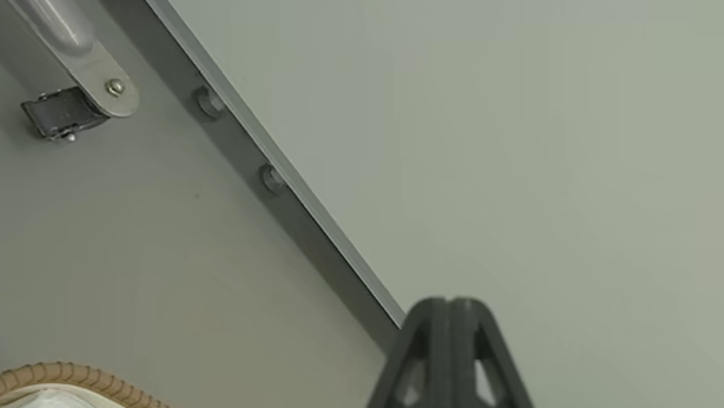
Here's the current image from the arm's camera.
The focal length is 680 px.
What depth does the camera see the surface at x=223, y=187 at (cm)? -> 74.0 centimetres.
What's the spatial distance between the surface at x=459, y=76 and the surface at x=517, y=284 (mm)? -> 238 millimetres.
